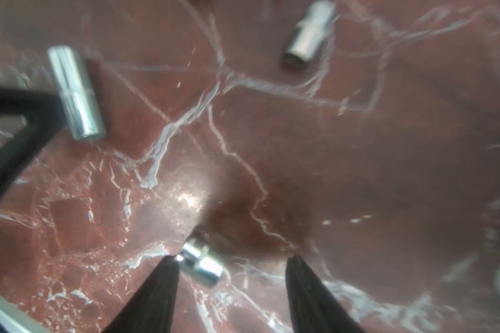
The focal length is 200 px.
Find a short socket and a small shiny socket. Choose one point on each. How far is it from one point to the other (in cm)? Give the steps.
Short socket: pixel (310, 31), depth ≈ 9.9 cm
Small shiny socket: pixel (68, 64), depth ≈ 11.4 cm
Difference in the image plane ≈ 13.0 cm
Depth difference = 11.4 − 9.9 = 1.5 cm
Distance = √(difference in the image plane² + depth difference²) = √(13.0² + 1.5²) = 13.1 cm
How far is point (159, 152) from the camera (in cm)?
12.5
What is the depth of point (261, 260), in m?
0.123
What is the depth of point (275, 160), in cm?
11.4
